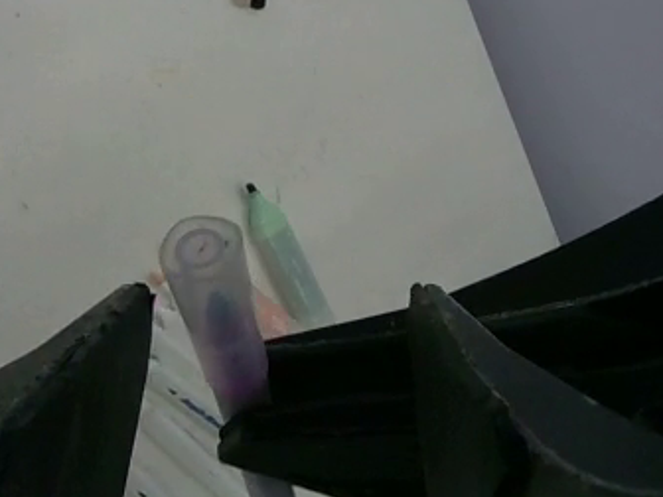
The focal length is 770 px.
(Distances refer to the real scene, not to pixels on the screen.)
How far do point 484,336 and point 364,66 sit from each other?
0.452m

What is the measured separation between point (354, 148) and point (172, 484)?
246 millimetres

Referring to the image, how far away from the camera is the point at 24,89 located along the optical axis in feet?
1.166

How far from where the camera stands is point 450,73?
62.9 centimetres

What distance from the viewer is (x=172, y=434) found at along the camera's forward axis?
0.385 m

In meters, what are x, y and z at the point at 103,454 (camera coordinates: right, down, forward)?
(-0.033, 0.030, 0.116)

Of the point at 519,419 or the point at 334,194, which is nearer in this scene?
the point at 519,419

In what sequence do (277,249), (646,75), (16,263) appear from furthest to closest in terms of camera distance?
(646,75), (277,249), (16,263)

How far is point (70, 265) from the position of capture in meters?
0.361

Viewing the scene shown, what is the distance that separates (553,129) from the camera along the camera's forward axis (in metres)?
0.725

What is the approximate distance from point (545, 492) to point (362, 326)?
0.302ft

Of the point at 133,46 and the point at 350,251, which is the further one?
the point at 350,251

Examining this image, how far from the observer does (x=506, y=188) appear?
66.1 centimetres

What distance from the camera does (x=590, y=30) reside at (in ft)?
2.186

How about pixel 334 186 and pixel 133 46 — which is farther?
pixel 334 186

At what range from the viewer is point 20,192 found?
348 millimetres

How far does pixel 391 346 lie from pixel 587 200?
0.626m

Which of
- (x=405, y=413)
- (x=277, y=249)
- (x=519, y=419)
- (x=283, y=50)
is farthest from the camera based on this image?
(x=283, y=50)

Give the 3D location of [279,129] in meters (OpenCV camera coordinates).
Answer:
(-0.032, -0.074, 0.473)

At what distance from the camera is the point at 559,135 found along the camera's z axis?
2.376ft

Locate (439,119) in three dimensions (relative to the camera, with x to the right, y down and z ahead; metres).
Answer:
(0.085, -0.103, 0.602)

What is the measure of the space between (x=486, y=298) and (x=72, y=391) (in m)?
0.090

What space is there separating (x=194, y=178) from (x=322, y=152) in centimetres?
10.7
